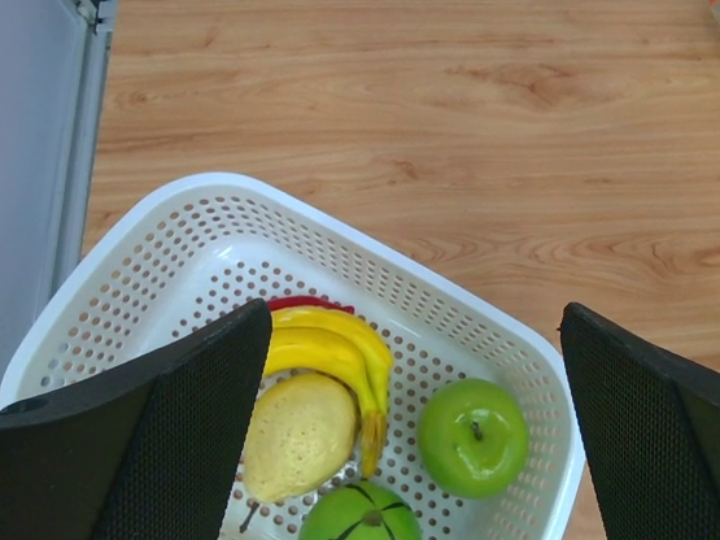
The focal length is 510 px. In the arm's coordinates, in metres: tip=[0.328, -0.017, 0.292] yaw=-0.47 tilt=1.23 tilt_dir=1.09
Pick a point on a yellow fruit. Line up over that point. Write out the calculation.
Yellow fruit: at (301, 429)
Where the gripper would land: (403, 397)
Gap right in the image ≈ -0.067 m
Gap up in the image ≈ -0.026 m
Image right, in the arm's axes = (cos(yaw), sin(yaw)) = (cos(-0.47), sin(-0.47)) = (0.892, -0.453)
Image up, in the arm's axes = (-sin(yaw), cos(yaw)) = (0.453, 0.892)
Move = gap right × image right + gap up × image up = -0.067 × (0.892, -0.453) + (-0.026) × (0.453, 0.892) = (-0.072, 0.007) m
New position = tip + move = (0.328, -0.017) + (-0.072, 0.007) = (0.256, -0.010) m
Distance to move = √((-0.072)² + 0.007²) = 0.072 m
Lined up already (within 0.02 m)? 0.072 ≥ 0.02, so no
